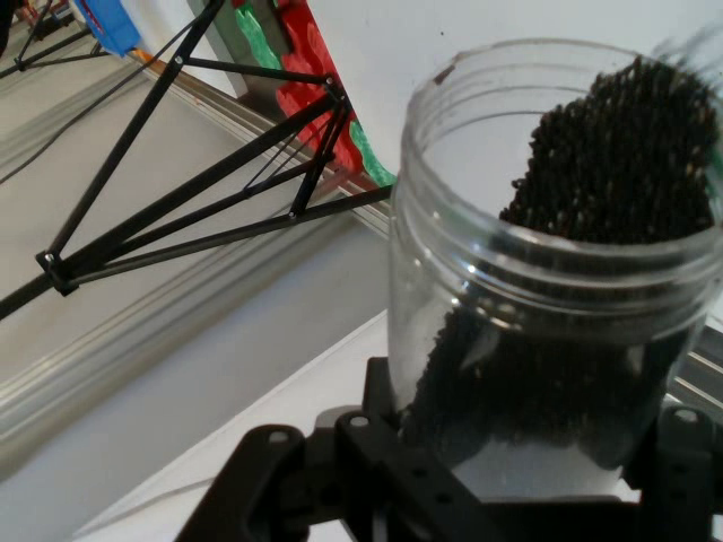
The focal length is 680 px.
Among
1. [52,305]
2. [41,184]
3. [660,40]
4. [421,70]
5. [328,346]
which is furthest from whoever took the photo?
[41,184]

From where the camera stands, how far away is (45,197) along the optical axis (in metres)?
1.91

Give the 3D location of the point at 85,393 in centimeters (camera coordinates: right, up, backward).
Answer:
(-43.6, -19.3, -108.7)

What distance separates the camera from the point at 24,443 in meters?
1.07

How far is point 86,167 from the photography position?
1.97m

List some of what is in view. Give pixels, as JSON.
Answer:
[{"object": "grains", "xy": [616, 158]}, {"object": "jar", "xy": [555, 282]}]

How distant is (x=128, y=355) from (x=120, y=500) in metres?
0.28

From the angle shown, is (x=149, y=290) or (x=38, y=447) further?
(x=149, y=290)

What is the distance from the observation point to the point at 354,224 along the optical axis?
1.19 m

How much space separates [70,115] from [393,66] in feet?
6.80

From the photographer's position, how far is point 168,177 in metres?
1.71

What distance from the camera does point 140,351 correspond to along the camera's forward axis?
3.638 feet

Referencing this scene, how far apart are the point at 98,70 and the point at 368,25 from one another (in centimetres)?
238.5

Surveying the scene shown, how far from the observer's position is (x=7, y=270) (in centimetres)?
162.8

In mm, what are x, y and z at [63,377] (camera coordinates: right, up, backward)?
(-463, -166, -1072)

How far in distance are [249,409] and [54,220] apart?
1.09 meters

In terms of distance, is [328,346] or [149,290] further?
[149,290]

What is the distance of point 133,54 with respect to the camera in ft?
8.56
